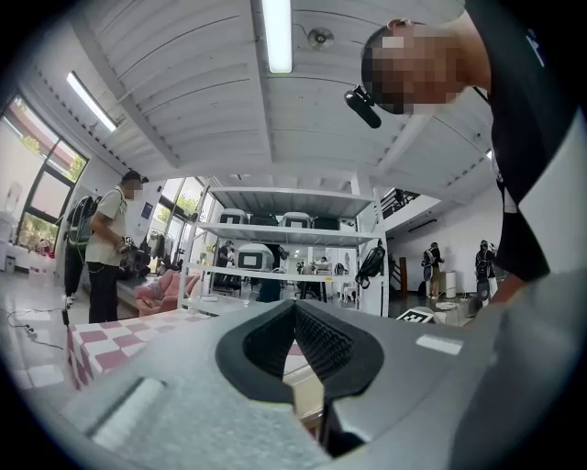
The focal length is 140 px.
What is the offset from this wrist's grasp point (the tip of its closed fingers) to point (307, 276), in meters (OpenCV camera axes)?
(0.111, 0.284, 0.923)

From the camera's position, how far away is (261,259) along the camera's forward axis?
1.068 m

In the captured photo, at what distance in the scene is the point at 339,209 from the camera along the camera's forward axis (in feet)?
4.555

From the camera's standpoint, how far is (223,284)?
1.724 m

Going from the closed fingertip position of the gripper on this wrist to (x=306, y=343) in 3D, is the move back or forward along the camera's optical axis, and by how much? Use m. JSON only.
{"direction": "back", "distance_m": 0.024}

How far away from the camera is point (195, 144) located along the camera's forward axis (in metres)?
1.411

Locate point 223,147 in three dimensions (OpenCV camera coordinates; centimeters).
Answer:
(-89.0, -111.1, 151.4)

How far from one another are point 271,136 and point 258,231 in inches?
45.24

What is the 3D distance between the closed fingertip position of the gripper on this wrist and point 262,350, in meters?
0.053

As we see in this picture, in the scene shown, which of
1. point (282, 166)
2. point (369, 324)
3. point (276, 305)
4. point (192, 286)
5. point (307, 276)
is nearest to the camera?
point (369, 324)

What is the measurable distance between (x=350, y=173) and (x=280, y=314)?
2016 millimetres

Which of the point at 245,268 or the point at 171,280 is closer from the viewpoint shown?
the point at 245,268

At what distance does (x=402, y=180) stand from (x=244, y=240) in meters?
2.319

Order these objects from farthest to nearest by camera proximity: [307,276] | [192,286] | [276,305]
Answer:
[192,286] > [307,276] > [276,305]

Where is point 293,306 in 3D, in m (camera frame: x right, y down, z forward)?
(0.001, 0.055, 0.097)

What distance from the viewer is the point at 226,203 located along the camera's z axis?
1.405 meters

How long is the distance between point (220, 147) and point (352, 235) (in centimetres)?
187.9

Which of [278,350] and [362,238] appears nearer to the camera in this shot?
[278,350]

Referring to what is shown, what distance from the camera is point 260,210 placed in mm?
1546

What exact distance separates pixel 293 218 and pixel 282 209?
27.1 centimetres

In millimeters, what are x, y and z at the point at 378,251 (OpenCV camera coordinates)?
(779, 163, 1129)

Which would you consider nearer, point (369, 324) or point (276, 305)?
point (369, 324)

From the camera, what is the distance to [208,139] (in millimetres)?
1374

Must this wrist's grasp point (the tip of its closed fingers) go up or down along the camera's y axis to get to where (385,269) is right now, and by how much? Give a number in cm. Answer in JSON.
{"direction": "down", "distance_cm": 28.2}

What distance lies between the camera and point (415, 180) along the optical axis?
1627 millimetres

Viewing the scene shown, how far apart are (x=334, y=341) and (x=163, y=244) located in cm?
355.8

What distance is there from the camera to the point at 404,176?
64.24 inches
